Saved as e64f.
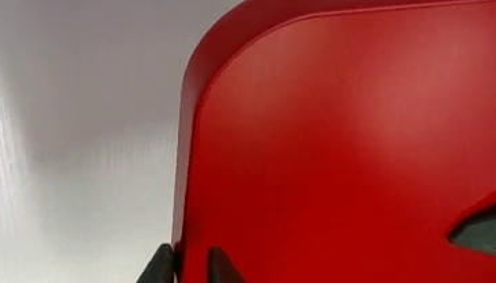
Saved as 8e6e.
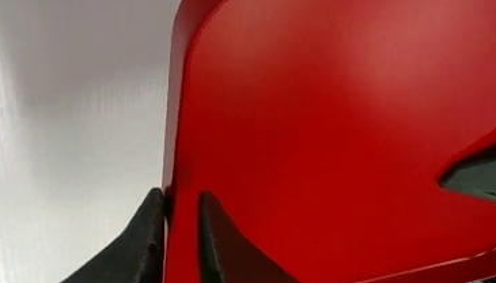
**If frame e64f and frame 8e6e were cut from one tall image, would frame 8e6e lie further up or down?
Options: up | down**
down

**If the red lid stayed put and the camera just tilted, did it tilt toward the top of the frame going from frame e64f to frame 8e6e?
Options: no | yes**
no

